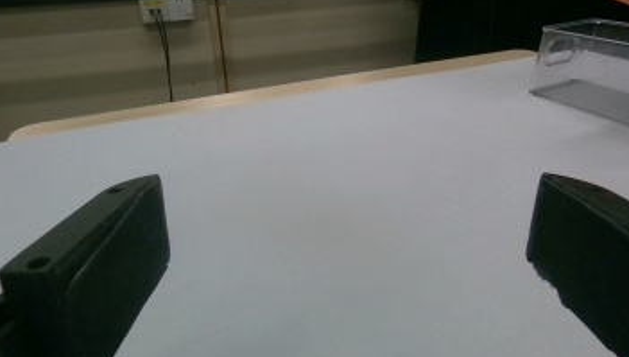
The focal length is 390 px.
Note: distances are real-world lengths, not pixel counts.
Please give distance of pixel (275, 94) from pixel (597, 286).
18.3 inches
How far is the bin at (610, 74) from me, looking through this camera?
14.6 inches
From where this photo was taken, how far away is pixel (597, 286)?
3.0 inches
farther from camera: pixel (430, 6) than pixel (563, 253)?
yes
